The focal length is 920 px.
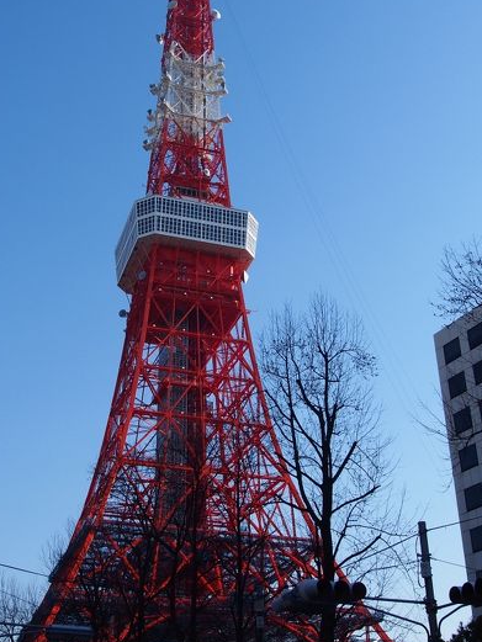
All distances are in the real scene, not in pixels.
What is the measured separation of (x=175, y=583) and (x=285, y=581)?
1321 cm

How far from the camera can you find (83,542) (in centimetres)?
3685

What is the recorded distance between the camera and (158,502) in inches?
1344

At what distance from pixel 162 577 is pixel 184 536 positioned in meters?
4.77

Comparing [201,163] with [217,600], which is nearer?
[217,600]

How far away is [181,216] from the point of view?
5197 centimetres

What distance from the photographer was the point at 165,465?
115ft

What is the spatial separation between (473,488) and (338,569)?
26298 millimetres

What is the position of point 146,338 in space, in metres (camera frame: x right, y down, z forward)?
(-5.18, 0.94, 49.95)

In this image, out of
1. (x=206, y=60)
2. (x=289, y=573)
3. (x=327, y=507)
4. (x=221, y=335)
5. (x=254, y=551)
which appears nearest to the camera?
(x=327, y=507)

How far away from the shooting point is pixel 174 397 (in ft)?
159

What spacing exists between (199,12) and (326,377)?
159 ft

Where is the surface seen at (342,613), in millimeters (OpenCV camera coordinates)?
(1910, 5552, 17746)

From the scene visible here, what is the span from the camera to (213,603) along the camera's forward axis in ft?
114

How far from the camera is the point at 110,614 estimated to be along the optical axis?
3113cm

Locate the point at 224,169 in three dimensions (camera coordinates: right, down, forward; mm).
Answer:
(-1022, -9518, 57592)

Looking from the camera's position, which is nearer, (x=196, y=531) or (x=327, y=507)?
(x=327, y=507)

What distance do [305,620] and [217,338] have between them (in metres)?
20.0

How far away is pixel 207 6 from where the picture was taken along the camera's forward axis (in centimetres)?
6259

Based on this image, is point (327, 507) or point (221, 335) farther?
point (221, 335)

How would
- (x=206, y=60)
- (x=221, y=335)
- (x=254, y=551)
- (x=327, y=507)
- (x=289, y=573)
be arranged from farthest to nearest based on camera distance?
(x=206, y=60), (x=221, y=335), (x=289, y=573), (x=254, y=551), (x=327, y=507)

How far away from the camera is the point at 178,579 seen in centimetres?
2605

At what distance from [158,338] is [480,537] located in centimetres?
1955
